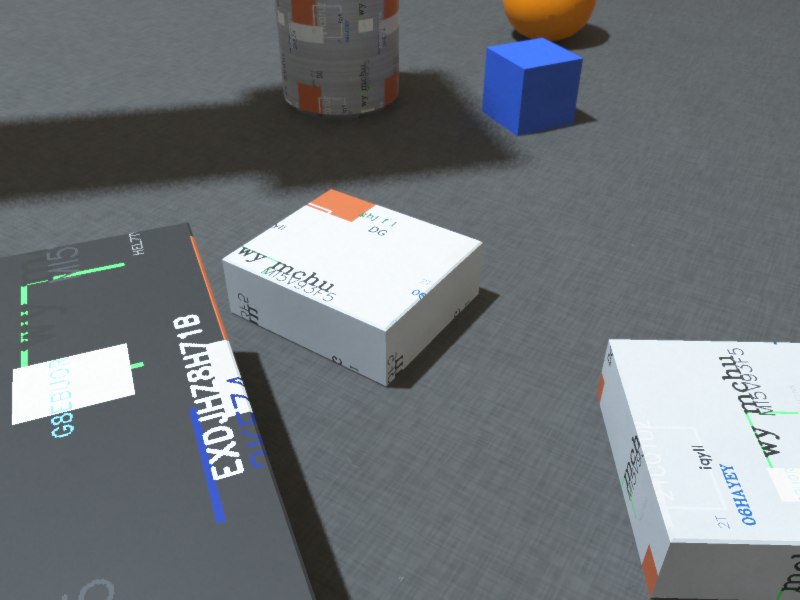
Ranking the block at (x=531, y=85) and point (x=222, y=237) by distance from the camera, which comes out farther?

Between point (x=222, y=237) and the block at (x=531, y=85), the one that lies farther from the camera is the block at (x=531, y=85).

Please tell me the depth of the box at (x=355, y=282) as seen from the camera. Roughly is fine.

The camera sees the box at (x=355, y=282) at a depth of 30 centimeters.

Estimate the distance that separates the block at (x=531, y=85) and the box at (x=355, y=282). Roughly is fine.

Measured point to point, the block at (x=531, y=85) and the box at (x=355, y=282) are 23 centimeters apart.

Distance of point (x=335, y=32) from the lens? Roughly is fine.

The distance between the camera and point (x=335, y=32) comes out to 46 centimeters.

